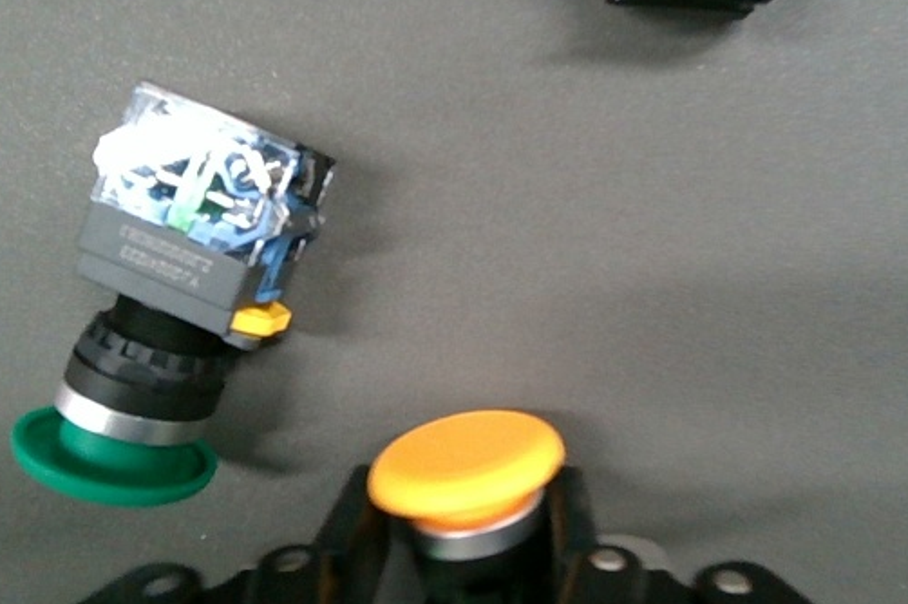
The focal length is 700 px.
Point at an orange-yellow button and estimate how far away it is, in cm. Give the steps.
Pixel: (463, 472)
Opposite edges: (371, 470), (558, 470)
Size in pixels = 558 - 371 = 187 px
Physical size ~ 3.8 cm
Depth = focal length * physical size / size in pixels = 700 * 3.8 / 187 = 14.2 cm
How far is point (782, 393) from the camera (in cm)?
16.1
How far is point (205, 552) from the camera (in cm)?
16.7
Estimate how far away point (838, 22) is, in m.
0.152
